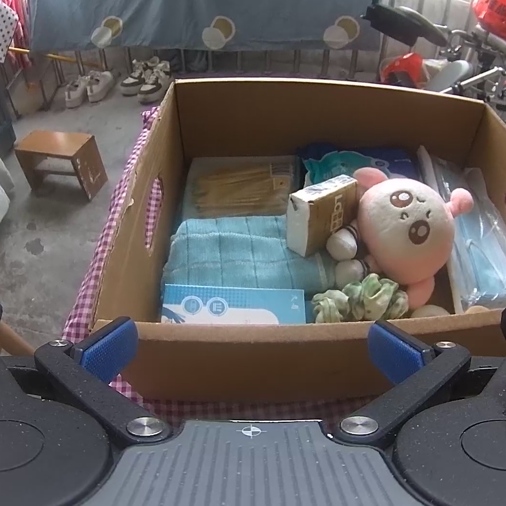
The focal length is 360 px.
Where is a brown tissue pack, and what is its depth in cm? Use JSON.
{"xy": [319, 219], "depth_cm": 28.1}
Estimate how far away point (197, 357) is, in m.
0.176
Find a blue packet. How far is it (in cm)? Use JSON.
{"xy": [233, 305], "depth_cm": 25.9}
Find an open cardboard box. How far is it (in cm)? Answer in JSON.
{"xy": [252, 354], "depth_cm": 17.2}
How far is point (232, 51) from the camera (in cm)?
155.3
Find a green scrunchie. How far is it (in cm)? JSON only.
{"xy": [358, 303], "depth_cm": 25.8}
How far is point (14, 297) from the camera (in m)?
0.816
